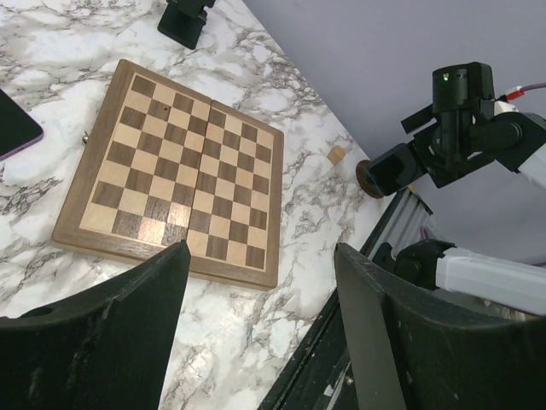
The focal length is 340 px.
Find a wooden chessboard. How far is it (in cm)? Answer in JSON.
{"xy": [177, 166], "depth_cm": 46.6}
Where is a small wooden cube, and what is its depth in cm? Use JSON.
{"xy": [338, 153], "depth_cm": 68.5}
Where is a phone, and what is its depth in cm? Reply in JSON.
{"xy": [21, 131], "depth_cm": 39.0}
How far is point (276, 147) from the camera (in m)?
0.59
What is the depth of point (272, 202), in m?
0.54
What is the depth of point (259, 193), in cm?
53.0
